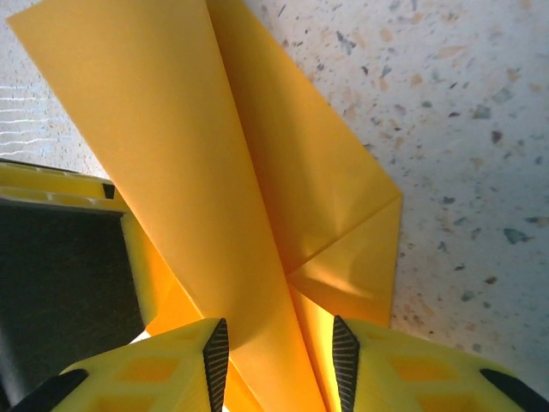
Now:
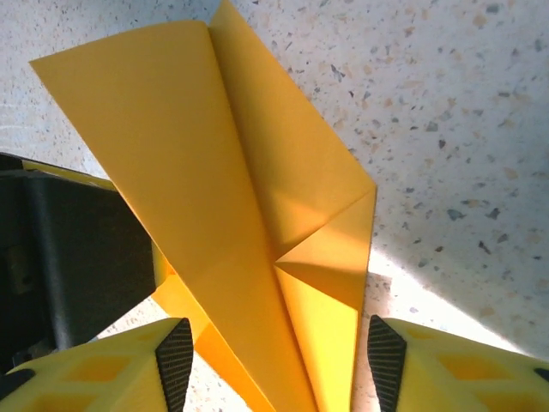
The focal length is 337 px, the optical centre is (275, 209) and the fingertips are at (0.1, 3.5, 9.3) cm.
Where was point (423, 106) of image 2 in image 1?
[468, 82]
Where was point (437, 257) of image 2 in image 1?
[487, 290]
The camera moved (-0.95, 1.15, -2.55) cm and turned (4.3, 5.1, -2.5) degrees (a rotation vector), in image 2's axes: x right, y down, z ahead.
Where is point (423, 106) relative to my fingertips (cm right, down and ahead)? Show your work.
In image 1: (468, 82)
Lens distortion: small
With the camera's turn undone = (468, 82) rotated by (-4.3, -5.1, 2.5) degrees = (430, 122)
Shift in y = 122 - 106 = 16 px
Pixels from centre = 122 - 209 = -87 px
Depth = (focal length * move down - pixels from centre * move ahead) / shift = (337 * 1.15 - (-87) * (-2.55)) / 16 = (387.55 - 221.85) / 16 = 165.7 / 16 = 10.4 cm
Right of the camera = (x - centre x) * depth / focal length = (423 - 275) * 10.4 / 337 = 4.6 cm
Down from the camera = (y - centre y) * depth / focal length = (106 - 209) * 10.4 / 337 = -3.2 cm
Offset = (right, down, depth) - fingertips = (4.6, -3.2, 10.4) - (0.1, 3.5, 9.3) = (4.5, -6.7, 1.1) cm
Between the fingers? no
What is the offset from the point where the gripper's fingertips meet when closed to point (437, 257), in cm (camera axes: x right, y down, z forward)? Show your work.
In image 1: (487, 290)
Lens distortion: small
With the camera's turn undone = (487, 290) rotated by (-4.3, -5.1, 2.5) degrees = (447, 321)
Shift in y = 321 - 257 = 64 px
Pixels from centre = 321 - 209 = 112 px
Depth = (focal length * move down - pixels from centre * move ahead) / shift = (337 * 1.15 - 112 * (-2.55)) / 64 = (387.55 - (-285.6)) / 64 = 673.15 / 64 = 10.5 cm
Right of the camera = (x - centre x) * depth / focal length = (437 - 275) * 10.5 / 337 = 5.0 cm
Down from the camera = (y - centre y) * depth / focal length = (257 - 209) * 10.5 / 337 = 1.5 cm
Offset = (right, down, depth) - fingertips = (5.0, 1.5, 10.5) - (0.1, 3.5, 9.3) = (4.9, -2.0, 1.2) cm
Between the fingers? no
